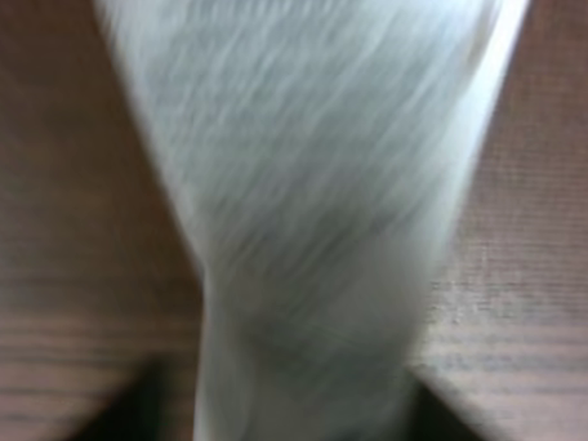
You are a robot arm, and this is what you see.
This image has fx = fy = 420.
farther object (the point at <72, 317> | the point at <471, 357>): point at <471, 357>
farther object (the point at <192, 29> | the point at <507, 236>): point at <507, 236>
farther object (the point at <343, 335> | the point at <205, 93>): point at <343, 335>
the point at <195, 160> distance to camera (inches): 3
dist the point at <192, 29> to the point at <507, 236> (inches): 4
distance the point at <343, 335> to the point at <205, 93> (inches): 3
Euclidean the point at <195, 160>–the point at <471, 357> (inches): 4
